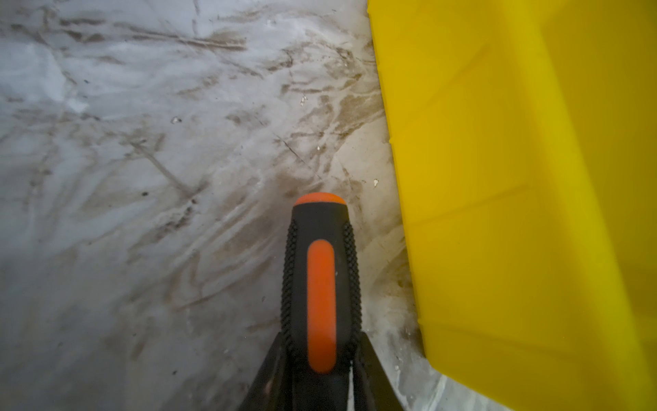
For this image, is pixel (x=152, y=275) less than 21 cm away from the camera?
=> yes
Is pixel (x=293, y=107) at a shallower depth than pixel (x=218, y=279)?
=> no
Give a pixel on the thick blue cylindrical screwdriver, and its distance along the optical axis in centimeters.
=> not in this picture
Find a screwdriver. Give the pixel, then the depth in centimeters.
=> (x=322, y=285), 8 cm
